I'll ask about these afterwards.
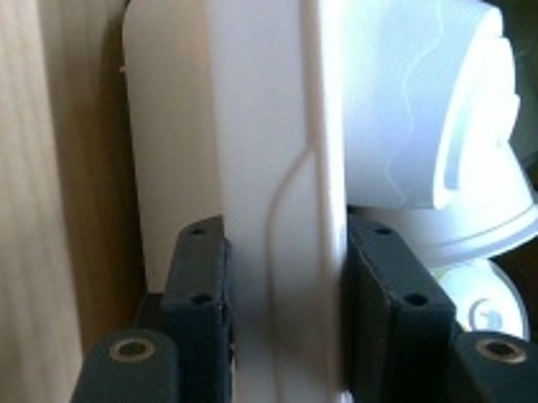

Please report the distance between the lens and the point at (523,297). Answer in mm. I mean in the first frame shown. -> 151 mm, roughly.
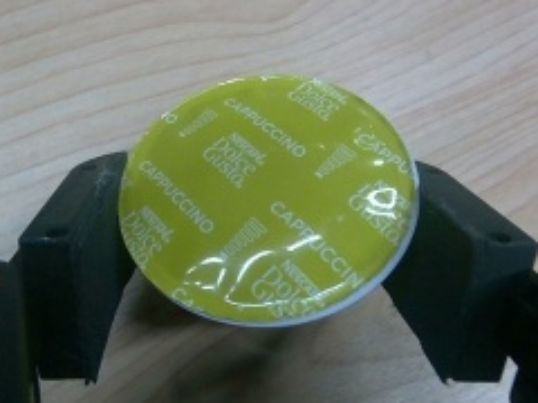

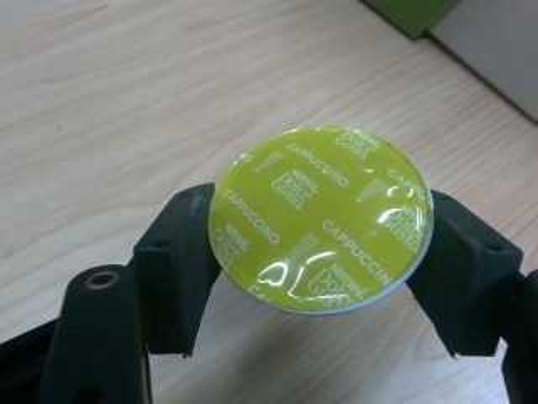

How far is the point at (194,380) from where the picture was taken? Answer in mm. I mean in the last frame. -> Estimated at 134 mm.
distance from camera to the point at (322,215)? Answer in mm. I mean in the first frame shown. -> 85 mm, roughly.
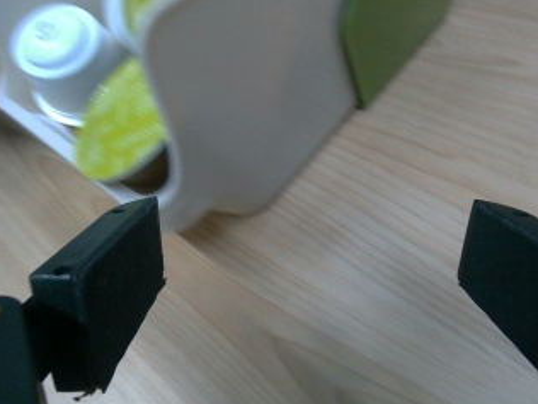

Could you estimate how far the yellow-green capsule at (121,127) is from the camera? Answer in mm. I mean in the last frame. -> Roughly 127 mm.
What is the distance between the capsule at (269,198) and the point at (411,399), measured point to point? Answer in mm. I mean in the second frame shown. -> Best guess: 62 mm.
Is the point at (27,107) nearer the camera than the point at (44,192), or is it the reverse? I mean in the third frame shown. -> Should be the point at (44,192).
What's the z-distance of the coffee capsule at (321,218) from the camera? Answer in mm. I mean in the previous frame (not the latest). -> Roughly 87 mm.
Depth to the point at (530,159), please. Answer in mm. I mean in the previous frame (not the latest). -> It's about 184 mm away.
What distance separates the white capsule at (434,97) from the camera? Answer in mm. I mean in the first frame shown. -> 97 mm, roughly.
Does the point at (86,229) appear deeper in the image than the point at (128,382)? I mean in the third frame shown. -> Yep
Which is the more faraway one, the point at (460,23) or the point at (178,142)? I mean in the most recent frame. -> The more distant is the point at (460,23).
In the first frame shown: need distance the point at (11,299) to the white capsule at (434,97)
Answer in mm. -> That's roughly 86 mm.
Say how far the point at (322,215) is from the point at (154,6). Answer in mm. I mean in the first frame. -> 61 mm or so.
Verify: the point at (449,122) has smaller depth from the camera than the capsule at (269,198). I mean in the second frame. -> Nope
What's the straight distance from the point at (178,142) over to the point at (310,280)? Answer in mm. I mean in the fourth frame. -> Around 83 mm, point to point.
